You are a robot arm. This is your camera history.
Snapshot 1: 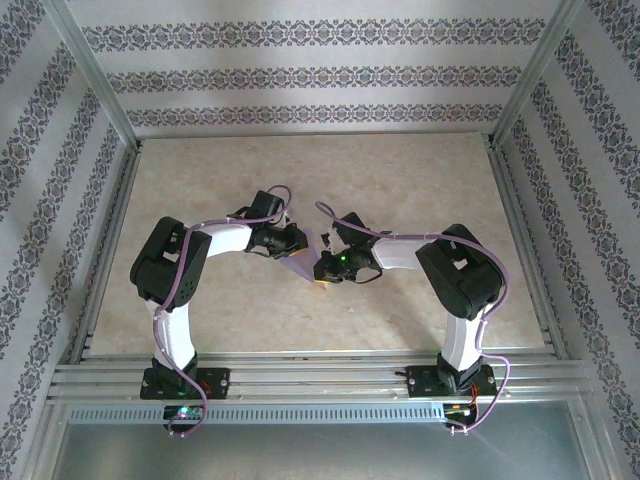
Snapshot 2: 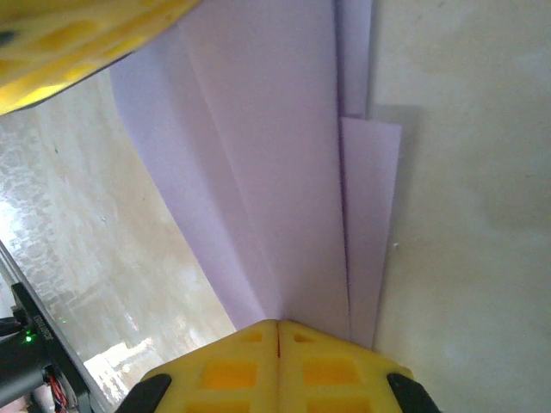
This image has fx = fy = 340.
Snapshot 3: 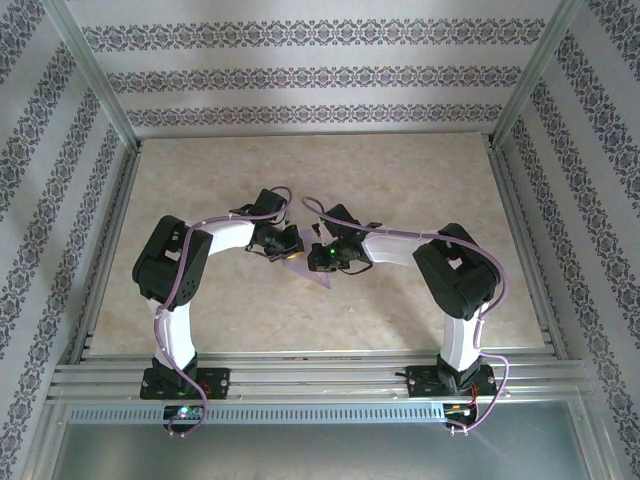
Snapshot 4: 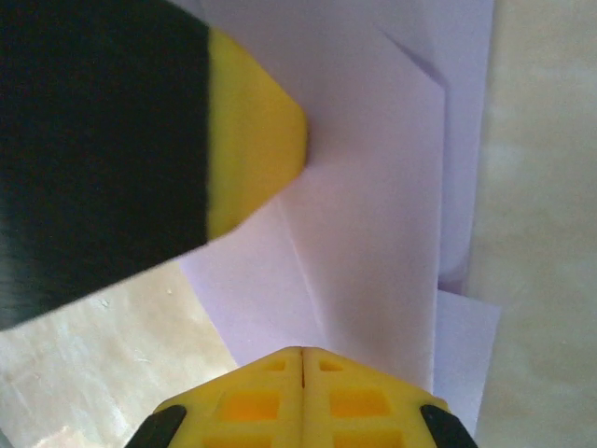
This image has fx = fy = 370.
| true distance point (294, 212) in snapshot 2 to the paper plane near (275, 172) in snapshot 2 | 0.01 metres |
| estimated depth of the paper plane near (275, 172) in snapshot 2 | 0.08 metres |
